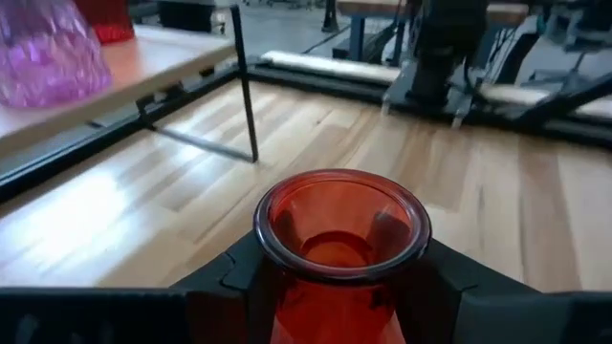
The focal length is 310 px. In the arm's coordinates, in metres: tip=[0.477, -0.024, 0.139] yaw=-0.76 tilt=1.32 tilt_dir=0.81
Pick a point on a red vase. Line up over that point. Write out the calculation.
Red vase: pixel (342, 227)
Where the gripper would land: (336, 228)
Gap right in the image ≈ 0.001 m
Gap up in the image ≈ -0.010 m
Image right, in the arm's axes = (cos(yaw), sin(yaw)) = (cos(-0.76), sin(-0.76)) = (0.725, -0.689)
Image up, in the arm's axes = (-sin(yaw), cos(yaw)) = (0.689, 0.725)
Move = gap right · image right + gap up · image up = 0.001 · (0.725, -0.689) + (-0.010) · (0.689, 0.725) = (-0.006, -0.008) m
Target = tip + move = (0.477, -0.024) + (-0.006, -0.008) = (0.471, -0.032) m
Length of the move = √((-0.006)² + (-0.008)²) = 0.010 m
Already lined up (within 0.02 m)? 0.010 < 0.02, so yes
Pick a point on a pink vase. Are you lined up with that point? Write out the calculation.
Pink vase: pixel (54, 70)
Where the gripper would land: (336, 228)
Gap right in the image ≈ -0.161 m
Gap up in the image ≈ 0.106 m
Image right, in the arm's axes = (cos(yaw), sin(yaw)) = (cos(-0.76), sin(-0.76)) = (0.725, -0.689)
Image up, in the arm's axes = (-sin(yaw), cos(yaw)) = (0.689, 0.725)
Move = gap right · image right + gap up · image up = -0.161 · (0.725, -0.689) + 0.106 · (0.689, 0.725) = (-0.044, 0.188) m
Target = tip + move = (0.477, -0.024) + (-0.044, 0.188) = (0.433, 0.164) m
Length of the move = √((-0.044)² + 0.188²) = 0.193 m
Lined up (within 0.02 m)? 0.193 ≥ 0.02, so no
